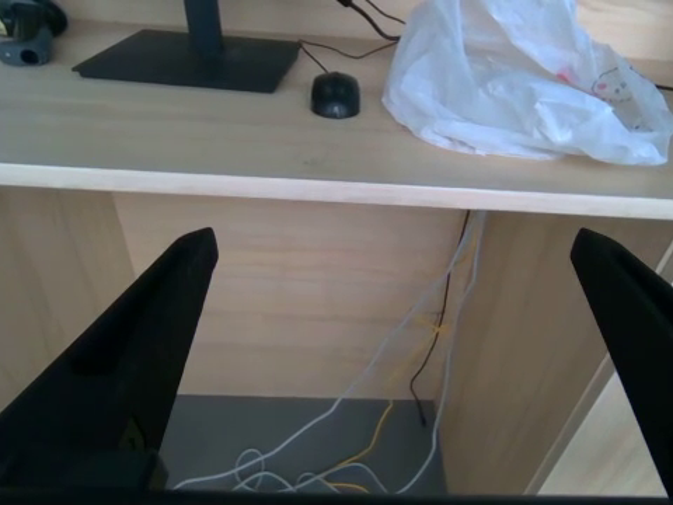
dist the spot at x=108, y=422 to the spot at x=344, y=68? In inches, please. No need to be exact. Answer in JSON.

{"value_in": 23}

Please tell me whether the spot at x=344, y=68 or the spot at x=666, y=337 is farther from the camera. Answer in JSON.

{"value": "spot at x=344, y=68"}

What's the z-distance of the spot at x=157, y=42 from the camera? In inches, please. No need to be exact. Answer in JSON.

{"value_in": 24}

As seen in the photo, which lies farther from the camera: the spot at x=108, y=422 or the spot at x=246, y=431? Answer in JSON.

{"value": "spot at x=246, y=431"}

depth from camera for the spot at x=112, y=178
In inches, please. No need to be exact. Answer in JSON.

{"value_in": 14}

Camera-to-spot at x=433, y=204 range? In inches, please. No need to be exact. Answer in JSON.

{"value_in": 14}

Judging from the image, how far is the spot at x=157, y=42 from the spot at x=666, y=337? In inches, please. No need to be exact. Answer in JSON.

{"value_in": 27}

